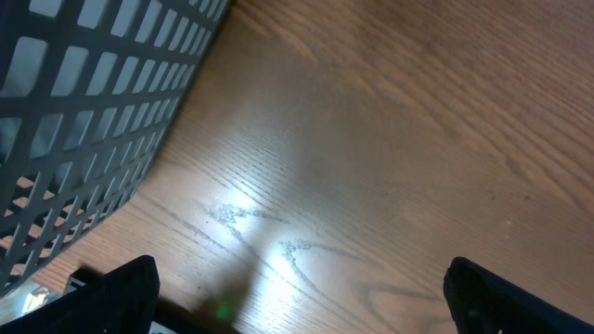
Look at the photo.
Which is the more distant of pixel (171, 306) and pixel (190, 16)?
pixel (171, 306)

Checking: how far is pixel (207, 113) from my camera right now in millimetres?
356 mm

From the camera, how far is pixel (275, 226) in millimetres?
383 mm

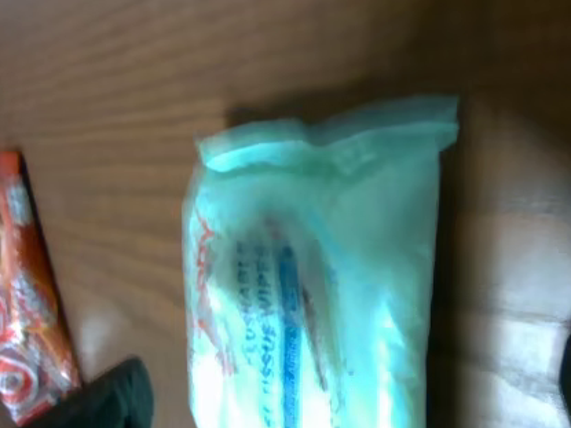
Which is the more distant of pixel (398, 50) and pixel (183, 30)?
pixel (183, 30)

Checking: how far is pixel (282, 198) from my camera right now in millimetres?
99 mm

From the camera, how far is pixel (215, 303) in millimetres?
105 mm

